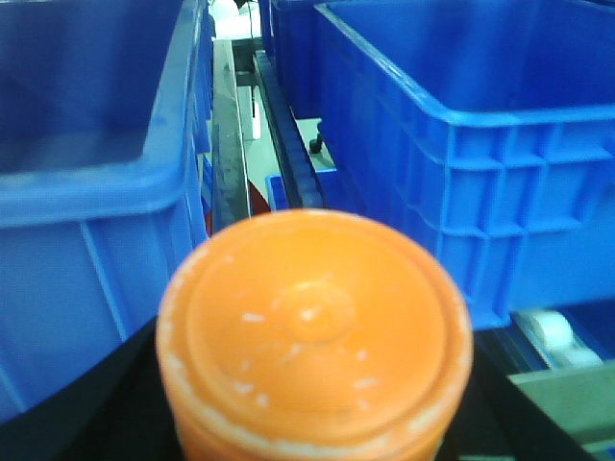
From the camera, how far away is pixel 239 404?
70 millimetres

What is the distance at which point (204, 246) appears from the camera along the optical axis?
9.3cm

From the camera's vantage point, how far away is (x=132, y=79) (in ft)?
1.928

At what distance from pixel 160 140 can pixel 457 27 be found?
54.6 cm

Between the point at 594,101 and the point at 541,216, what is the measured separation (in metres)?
0.327

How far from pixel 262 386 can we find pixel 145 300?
173 millimetres

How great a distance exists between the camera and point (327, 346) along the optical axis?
0.078m

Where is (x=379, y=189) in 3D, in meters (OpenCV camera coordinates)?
(0.072, -0.017, 0.404)

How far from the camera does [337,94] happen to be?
20.39 inches

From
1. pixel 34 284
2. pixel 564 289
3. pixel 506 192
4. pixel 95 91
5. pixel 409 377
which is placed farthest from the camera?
pixel 95 91

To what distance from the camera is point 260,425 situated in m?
0.068

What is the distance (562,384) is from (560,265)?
79 millimetres

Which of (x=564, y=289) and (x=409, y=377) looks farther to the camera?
(x=564, y=289)

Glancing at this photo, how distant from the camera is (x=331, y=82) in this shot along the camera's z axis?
542 millimetres

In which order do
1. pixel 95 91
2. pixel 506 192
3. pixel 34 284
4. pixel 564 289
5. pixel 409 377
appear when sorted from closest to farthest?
pixel 409 377 < pixel 34 284 < pixel 506 192 < pixel 564 289 < pixel 95 91

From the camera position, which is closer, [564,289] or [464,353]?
[464,353]

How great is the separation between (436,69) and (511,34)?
107 millimetres

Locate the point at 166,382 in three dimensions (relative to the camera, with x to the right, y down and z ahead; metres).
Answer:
(-0.021, 0.028, 0.077)

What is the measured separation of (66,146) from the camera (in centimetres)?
58.1

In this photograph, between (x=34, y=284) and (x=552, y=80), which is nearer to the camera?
(x=34, y=284)

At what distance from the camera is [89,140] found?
591mm

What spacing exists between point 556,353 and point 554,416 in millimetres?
59

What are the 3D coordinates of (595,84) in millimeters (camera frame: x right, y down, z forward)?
(338, -141, 538)
